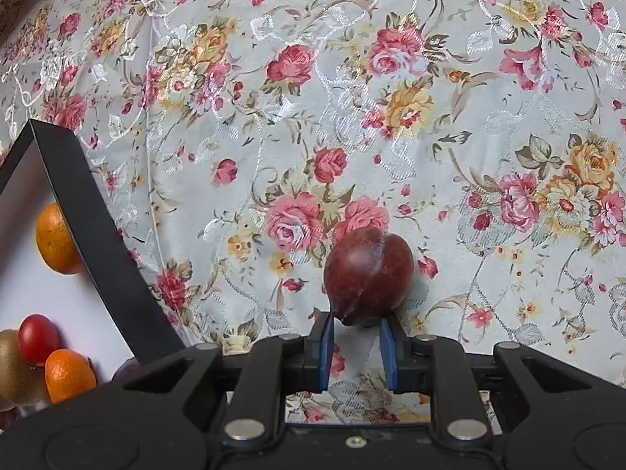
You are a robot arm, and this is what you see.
1. If the tomato @ (47, 335) started tipping sideways toward the plum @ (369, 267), which side of the tomato @ (47, 335), right or left as the camera sees it, would need a brace?
Right.
2. If this photo were flipped vertically, which side would the cloth @ (515, 85) be on, left or right?
Right.
3. If this image had been mistakenly mirrored left-to-right, on which side of the tomato @ (47, 335) would the plum appear, right or left?
Left.
